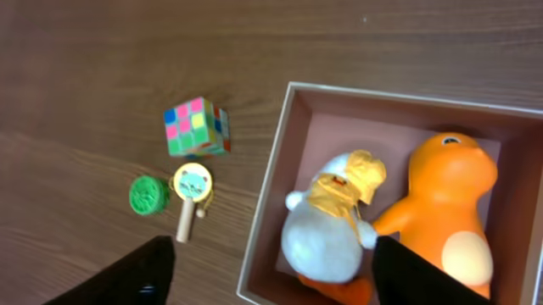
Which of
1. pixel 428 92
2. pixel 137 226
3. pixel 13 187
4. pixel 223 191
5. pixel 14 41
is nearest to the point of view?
pixel 428 92

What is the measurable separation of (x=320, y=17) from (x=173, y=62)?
8.92 inches

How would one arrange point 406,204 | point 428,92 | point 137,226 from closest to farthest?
1. point 406,204
2. point 428,92
3. point 137,226

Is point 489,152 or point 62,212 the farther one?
point 62,212

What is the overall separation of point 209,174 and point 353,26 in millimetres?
255

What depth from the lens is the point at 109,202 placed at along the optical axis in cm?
42.1

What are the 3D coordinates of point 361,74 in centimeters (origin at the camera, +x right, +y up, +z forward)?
(10.7, 8.8, 31.6)

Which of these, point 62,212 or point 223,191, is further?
point 62,212

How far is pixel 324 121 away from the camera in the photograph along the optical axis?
12.60 inches

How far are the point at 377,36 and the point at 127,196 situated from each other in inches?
15.85

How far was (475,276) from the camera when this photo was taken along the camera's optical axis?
0.195 m

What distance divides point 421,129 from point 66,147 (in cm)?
54.7

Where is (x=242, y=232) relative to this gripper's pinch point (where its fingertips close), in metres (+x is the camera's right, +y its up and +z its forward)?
(-0.033, -0.065, 0.242)

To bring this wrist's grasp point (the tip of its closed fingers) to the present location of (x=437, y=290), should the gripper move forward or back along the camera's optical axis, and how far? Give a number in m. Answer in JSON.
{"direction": "back", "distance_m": 0.036}

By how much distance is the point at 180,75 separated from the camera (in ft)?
1.352

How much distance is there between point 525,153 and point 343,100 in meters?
0.142

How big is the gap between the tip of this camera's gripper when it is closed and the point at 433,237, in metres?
0.171

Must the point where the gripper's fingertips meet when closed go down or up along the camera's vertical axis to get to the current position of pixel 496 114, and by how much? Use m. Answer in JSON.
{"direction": "up", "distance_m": 0.062}

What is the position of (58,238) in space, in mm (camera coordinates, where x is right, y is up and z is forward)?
(-347, -144, 449)

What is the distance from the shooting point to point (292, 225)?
0.804 feet

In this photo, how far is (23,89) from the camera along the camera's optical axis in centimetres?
55.2

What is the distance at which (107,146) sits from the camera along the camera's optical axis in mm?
442

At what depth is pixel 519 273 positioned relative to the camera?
177mm

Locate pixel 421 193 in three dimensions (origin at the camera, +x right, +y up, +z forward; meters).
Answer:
(0.126, -0.035, 0.227)

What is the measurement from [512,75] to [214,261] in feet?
1.242

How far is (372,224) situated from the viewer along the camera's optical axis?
24.6 cm

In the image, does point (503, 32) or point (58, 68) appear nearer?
point (503, 32)
